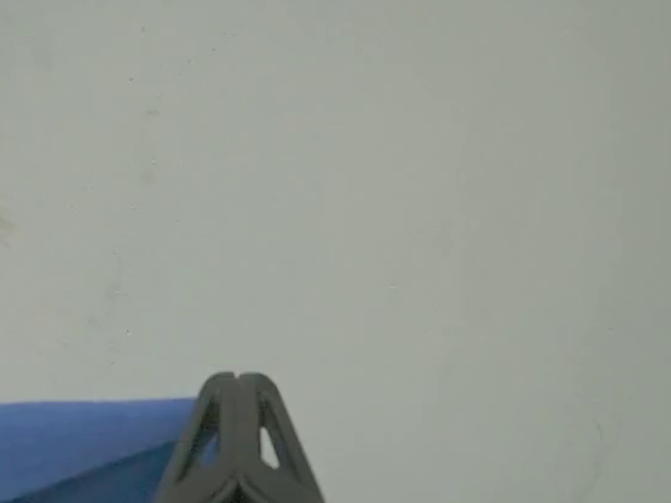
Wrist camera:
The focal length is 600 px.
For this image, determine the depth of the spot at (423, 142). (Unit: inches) 11.1 in
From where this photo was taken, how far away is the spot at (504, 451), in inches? 11.3 in
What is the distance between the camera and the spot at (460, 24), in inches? 12.7 in
